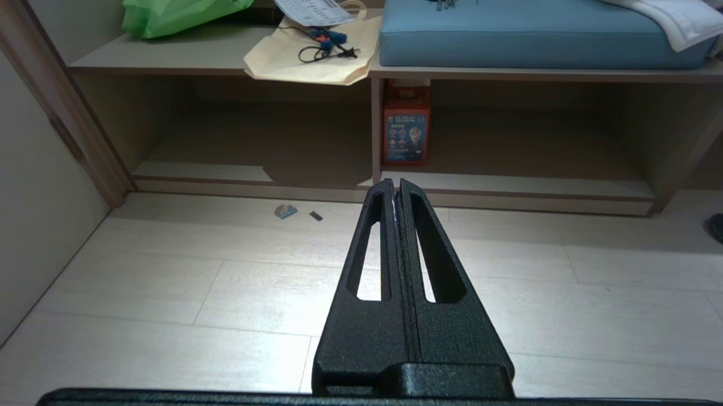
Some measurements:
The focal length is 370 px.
From where the camera sits, does the spot at column 611, row 228 lie nearer than the spot at column 612, row 17?
no
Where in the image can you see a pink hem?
pink hem not found
what is the distance from camera to the spot at column 126, row 99 minus the distance to the spot at column 535, row 43
approximately 31.5 centimetres
Locate the floor and estimate the distance from the camera (centimetres).
column 226, row 281, 93.8 centimetres
